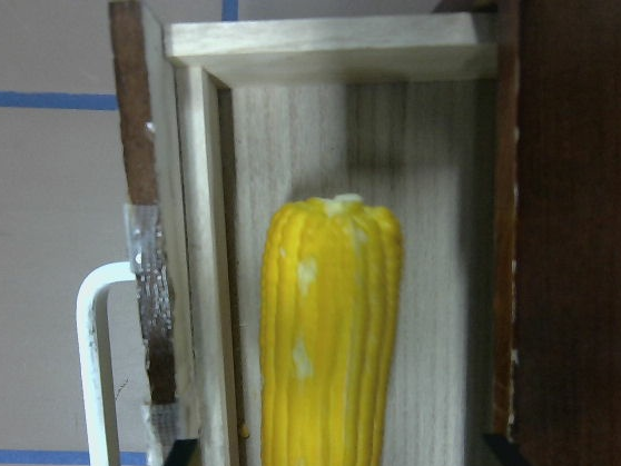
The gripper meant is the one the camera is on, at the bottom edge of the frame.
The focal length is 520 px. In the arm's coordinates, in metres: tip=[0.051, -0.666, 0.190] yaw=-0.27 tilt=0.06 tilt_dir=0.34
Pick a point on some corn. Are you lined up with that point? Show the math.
Corn: at (333, 250)
Where the gripper would land: (326, 421)
Error right in the picture ≈ 0.004 m
Error up in the picture ≈ 0.062 m
Picture right, in the arm's axes = (cos(yaw), sin(yaw)) = (cos(-0.27), sin(-0.27)) = (0.964, -0.267)
Picture up, in the arm's axes = (-sin(yaw), cos(yaw)) = (0.267, 0.964)
Move = error right · picture right + error up · picture up = 0.004 · (0.964, -0.267) + 0.062 · (0.267, 0.964) = (0.020, 0.059) m
Target = tip + move = (0.051, -0.666) + (0.020, 0.059) = (0.071, -0.607) m
Distance to move = √(0.020² + 0.059²) = 0.062 m
Lined up (within 0.02 m)? 0.062 ≥ 0.02, so no
